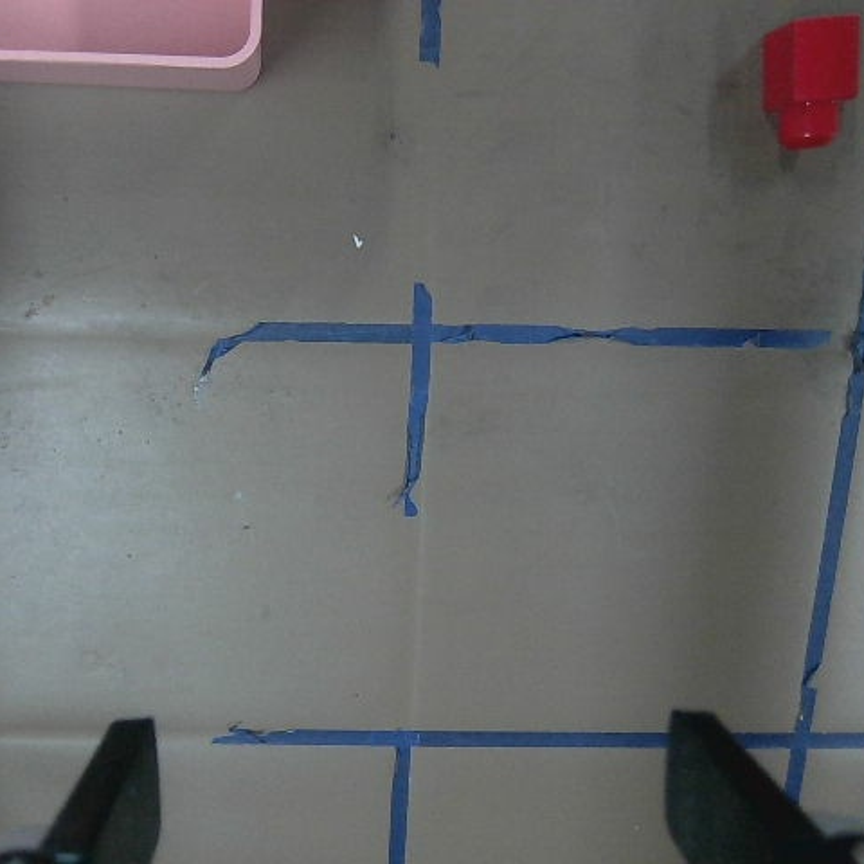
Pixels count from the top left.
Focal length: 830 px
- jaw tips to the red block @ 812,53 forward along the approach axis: 24.9cm.
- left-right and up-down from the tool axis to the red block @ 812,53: Right: 20.7cm, up: 21.5cm.
